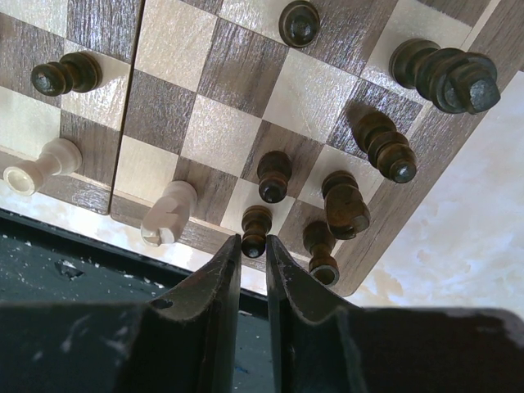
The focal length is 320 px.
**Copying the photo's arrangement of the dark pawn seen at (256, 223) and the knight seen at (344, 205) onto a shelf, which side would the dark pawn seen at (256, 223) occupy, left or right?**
left

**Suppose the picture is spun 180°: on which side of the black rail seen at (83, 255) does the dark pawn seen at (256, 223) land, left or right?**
left

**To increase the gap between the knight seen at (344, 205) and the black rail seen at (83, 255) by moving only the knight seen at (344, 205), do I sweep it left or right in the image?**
right

